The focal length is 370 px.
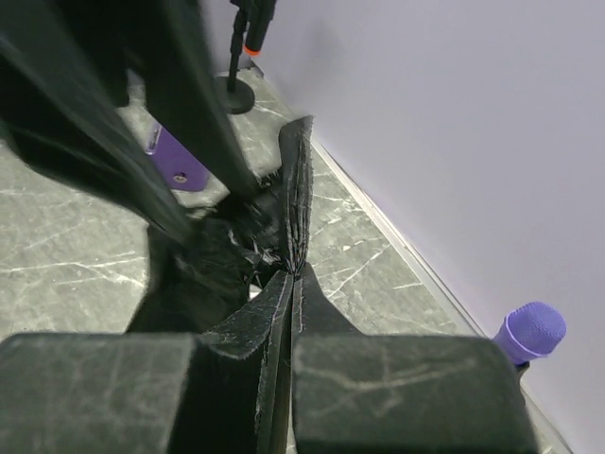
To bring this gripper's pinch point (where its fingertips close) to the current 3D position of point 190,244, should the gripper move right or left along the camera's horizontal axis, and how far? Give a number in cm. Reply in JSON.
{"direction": "left", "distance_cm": 4.4}

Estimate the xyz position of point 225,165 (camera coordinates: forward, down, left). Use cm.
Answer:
(16.7, -2.7, 3.8)

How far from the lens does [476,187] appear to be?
22.53 inches

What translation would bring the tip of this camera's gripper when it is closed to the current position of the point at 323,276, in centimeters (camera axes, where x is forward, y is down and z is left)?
(47.9, 6.8, -2.9)

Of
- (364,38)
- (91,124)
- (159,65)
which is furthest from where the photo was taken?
(364,38)

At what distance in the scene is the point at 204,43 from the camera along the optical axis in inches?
5.71

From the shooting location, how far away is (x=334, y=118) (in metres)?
0.765

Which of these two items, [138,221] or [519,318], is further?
[138,221]

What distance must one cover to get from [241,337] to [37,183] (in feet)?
2.141

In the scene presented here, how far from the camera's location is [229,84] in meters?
0.787

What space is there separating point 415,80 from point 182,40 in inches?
20.70

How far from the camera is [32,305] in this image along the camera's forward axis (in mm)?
479

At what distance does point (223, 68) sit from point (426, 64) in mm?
521

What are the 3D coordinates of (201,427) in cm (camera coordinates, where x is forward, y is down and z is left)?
(3.8, 2.1, 1.1)

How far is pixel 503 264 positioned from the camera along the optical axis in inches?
23.02

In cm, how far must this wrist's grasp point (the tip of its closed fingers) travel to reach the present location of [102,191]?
8.7

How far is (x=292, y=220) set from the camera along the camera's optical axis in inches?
5.39

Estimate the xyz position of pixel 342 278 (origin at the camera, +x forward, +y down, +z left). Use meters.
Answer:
(0.636, 0.091, -0.057)

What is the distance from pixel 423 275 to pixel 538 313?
1.119ft

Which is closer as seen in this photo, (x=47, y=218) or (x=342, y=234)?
(x=47, y=218)

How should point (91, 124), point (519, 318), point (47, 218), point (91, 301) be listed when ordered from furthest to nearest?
point (47, 218), point (91, 301), point (519, 318), point (91, 124)

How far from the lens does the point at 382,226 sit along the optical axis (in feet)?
2.387

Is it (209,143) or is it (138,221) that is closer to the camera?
(209,143)

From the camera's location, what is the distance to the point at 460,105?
54.5cm

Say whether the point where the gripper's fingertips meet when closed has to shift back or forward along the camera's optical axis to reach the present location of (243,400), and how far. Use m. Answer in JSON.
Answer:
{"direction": "back", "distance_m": 0.096}

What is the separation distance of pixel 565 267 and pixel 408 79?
0.361 m

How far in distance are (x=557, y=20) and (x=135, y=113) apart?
68.0cm
